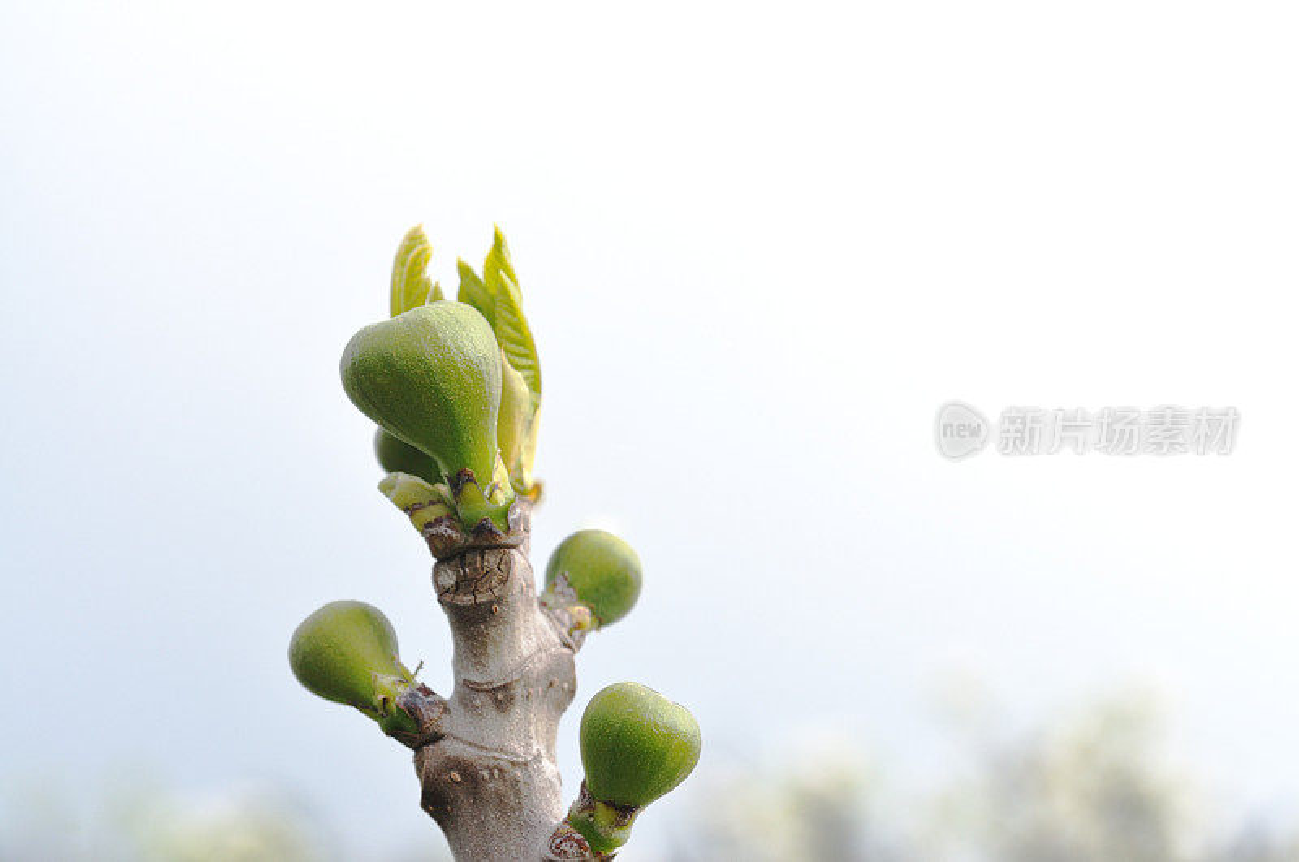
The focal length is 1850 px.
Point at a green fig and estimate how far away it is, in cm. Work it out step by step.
Position in the image: (435, 395)
Opposite edges: (393, 317), (505, 526)
Span in the image = sqrt((505 - 393)**2 + (526 - 317)**2) = 237 px
Actual span ~ 3.0 cm
Depth = focal length * actual span / span in the image = 1850 * 3.0 / 237 = 23.4 cm
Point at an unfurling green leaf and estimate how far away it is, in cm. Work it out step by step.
Position in the image: (517, 336)
Opposite edges: (500, 273), (535, 411)
Span in the image = sqrt((535 - 500)**2 + (411 - 273)**2) = 142 px
Actual span ~ 2.0 cm
Depth = focal length * actual span / span in the image = 1850 * 2.0 / 142 = 26.1 cm
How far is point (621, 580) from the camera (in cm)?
27.7
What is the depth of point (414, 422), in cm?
23.4
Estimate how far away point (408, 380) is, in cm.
23.0
